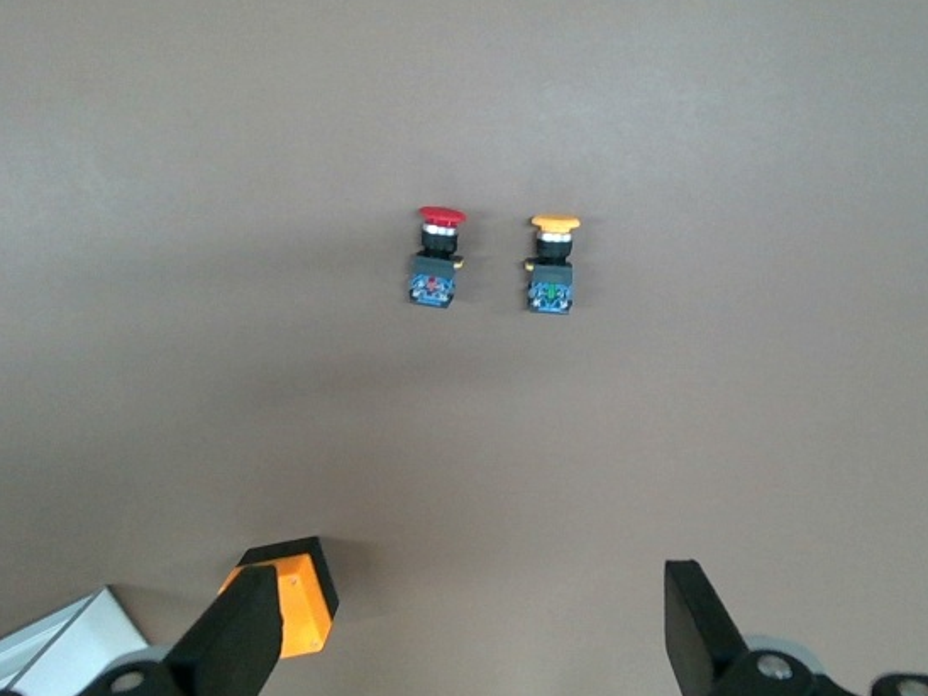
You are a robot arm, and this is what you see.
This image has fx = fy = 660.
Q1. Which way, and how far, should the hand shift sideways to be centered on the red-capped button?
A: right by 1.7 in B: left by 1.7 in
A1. B

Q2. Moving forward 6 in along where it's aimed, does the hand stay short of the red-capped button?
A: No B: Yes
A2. B

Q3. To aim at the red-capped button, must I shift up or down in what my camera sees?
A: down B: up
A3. B

